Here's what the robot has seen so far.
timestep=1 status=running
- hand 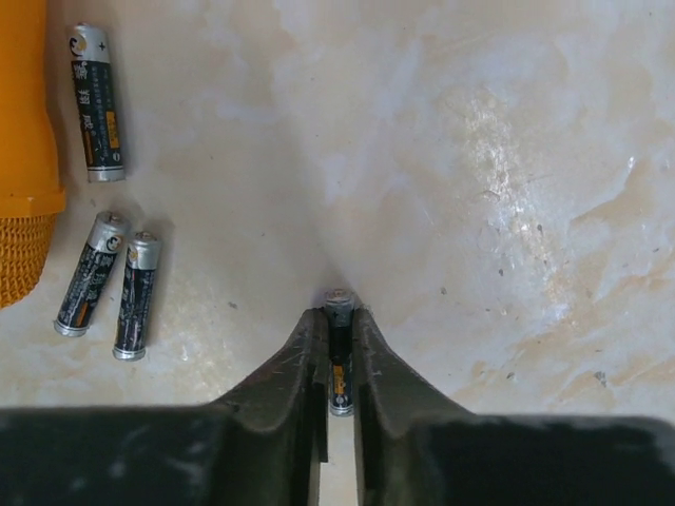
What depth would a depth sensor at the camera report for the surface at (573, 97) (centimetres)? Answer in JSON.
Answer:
{"result_cm": 13.1}
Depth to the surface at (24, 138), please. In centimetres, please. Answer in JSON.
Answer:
{"result_cm": 11.4}
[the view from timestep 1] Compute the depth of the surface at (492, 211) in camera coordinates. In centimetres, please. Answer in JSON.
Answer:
{"result_cm": 14.0}
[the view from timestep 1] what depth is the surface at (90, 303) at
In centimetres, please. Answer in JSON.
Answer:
{"result_cm": 14.7}
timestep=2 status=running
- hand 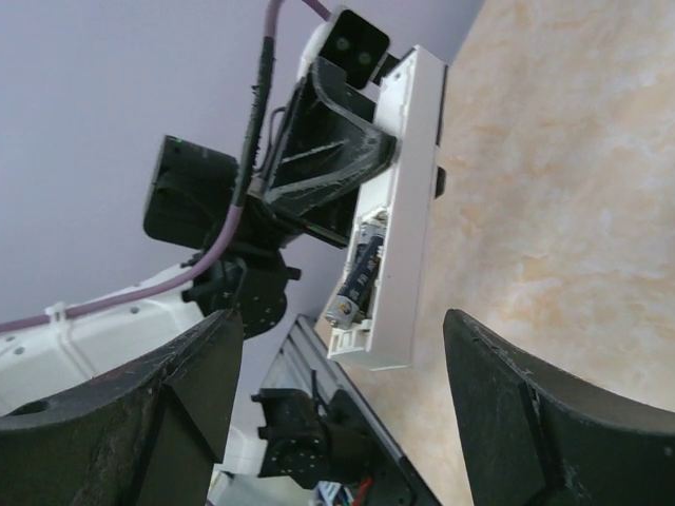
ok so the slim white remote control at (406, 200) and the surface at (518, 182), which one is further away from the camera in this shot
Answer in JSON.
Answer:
{"result": "surface at (518, 182)"}
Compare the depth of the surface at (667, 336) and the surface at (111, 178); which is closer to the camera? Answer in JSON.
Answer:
{"result": "surface at (667, 336)"}
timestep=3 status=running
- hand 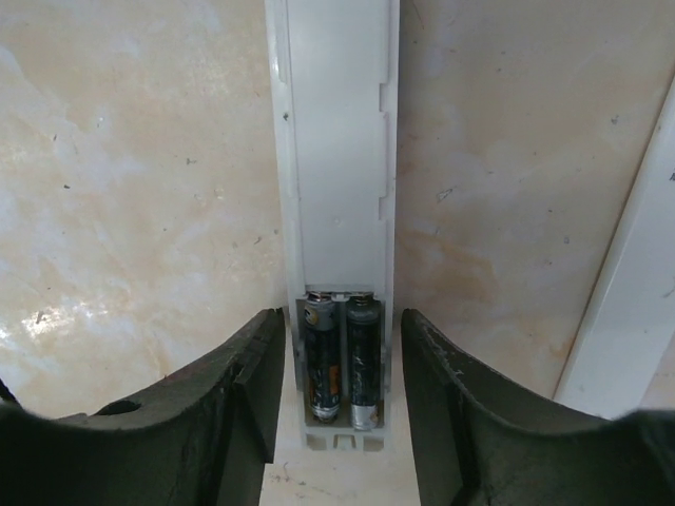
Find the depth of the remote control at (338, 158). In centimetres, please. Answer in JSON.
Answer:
{"result_cm": 11.0}
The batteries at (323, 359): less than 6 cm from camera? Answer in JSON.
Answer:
{"result": false}
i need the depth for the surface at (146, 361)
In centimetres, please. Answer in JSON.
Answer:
{"result_cm": 16.8}
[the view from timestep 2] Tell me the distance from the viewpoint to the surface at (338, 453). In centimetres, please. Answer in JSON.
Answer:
{"result_cm": 49.7}
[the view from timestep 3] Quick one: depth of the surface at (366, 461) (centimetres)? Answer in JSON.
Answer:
{"result_cm": 17.8}
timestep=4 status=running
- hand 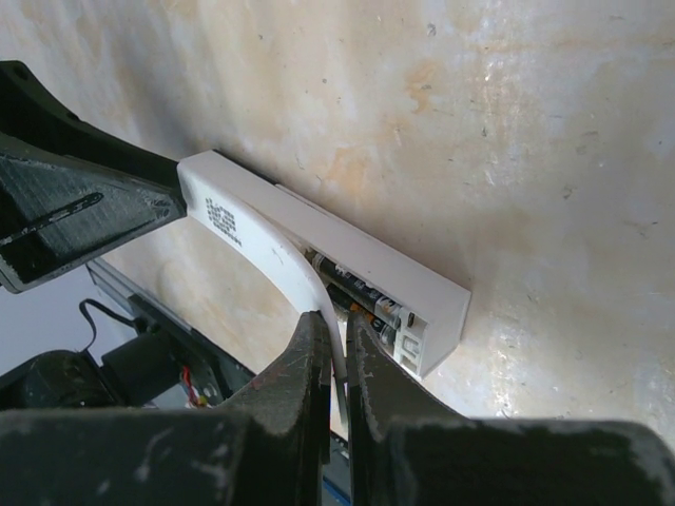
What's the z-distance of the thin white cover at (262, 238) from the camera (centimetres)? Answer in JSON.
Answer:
{"result_cm": 17.9}
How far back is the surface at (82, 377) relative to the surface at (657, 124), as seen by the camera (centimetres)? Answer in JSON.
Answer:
{"result_cm": 31.0}
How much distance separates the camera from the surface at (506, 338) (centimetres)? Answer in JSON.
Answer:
{"result_cm": 14.7}
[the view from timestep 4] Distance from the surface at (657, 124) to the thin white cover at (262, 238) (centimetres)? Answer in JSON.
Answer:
{"result_cm": 13.1}
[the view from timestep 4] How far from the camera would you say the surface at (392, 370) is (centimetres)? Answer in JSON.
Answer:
{"result_cm": 9.3}
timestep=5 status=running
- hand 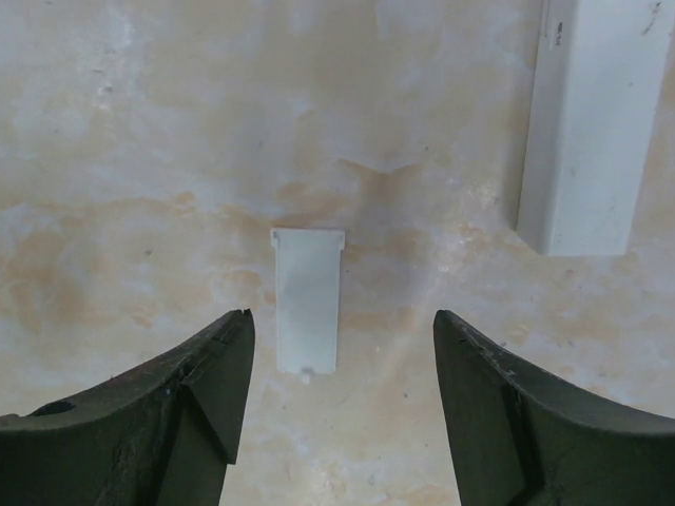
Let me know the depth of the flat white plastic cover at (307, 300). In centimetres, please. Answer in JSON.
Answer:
{"result_cm": 17.7}
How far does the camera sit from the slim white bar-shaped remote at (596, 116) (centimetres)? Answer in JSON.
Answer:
{"result_cm": 12.8}
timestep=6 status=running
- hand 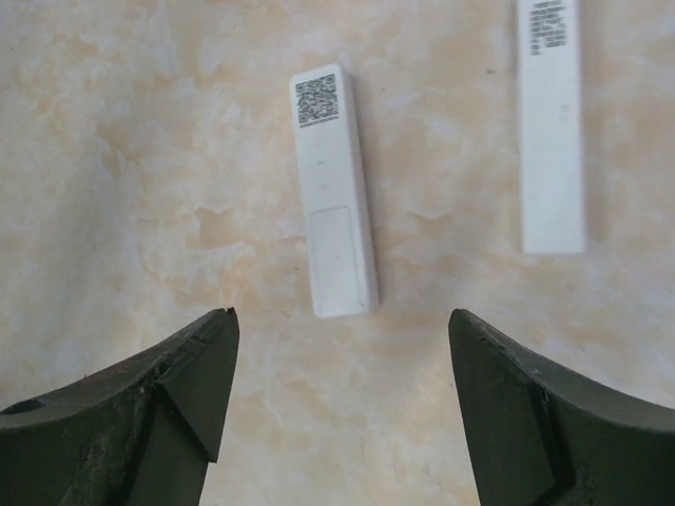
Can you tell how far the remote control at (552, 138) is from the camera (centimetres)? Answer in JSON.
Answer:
{"result_cm": 21.9}
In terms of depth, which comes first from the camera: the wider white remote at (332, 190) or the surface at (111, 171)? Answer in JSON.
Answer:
{"result": "wider white remote at (332, 190)"}
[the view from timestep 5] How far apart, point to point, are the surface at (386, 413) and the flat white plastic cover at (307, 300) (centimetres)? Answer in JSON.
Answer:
{"result_cm": 6.3}
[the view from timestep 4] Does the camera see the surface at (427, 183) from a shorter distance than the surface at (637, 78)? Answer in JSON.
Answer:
{"result": false}
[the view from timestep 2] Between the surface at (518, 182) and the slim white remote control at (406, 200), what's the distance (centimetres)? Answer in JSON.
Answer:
{"result_cm": 36.7}
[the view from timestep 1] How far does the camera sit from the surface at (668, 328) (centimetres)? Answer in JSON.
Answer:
{"result_cm": 14.7}
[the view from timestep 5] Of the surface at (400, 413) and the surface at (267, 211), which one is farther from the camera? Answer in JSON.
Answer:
{"result": "surface at (400, 413)"}
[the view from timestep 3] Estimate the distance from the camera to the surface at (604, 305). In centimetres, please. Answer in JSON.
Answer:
{"result_cm": 14.2}
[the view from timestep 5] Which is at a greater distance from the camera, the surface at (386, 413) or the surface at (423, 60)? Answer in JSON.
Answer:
{"result": "surface at (386, 413)"}
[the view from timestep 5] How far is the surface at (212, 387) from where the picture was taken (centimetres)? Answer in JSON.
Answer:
{"result_cm": 10.4}
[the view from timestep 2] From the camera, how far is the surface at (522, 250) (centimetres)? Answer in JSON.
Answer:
{"result_cm": 46.2}
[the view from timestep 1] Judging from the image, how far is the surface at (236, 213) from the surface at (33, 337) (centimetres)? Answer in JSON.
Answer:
{"result_cm": 8.5}
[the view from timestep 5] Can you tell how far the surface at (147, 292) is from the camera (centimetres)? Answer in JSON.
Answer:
{"result_cm": 17.7}
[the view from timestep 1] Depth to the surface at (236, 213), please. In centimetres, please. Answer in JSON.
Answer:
{"result_cm": 14.4}
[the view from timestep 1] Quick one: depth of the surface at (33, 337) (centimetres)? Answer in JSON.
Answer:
{"result_cm": 15.9}
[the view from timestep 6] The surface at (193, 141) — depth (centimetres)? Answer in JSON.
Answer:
{"result_cm": 33.1}
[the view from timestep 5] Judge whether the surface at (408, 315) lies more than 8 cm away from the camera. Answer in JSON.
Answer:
{"result": true}
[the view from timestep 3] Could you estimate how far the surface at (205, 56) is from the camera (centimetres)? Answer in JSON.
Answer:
{"result_cm": 12.4}
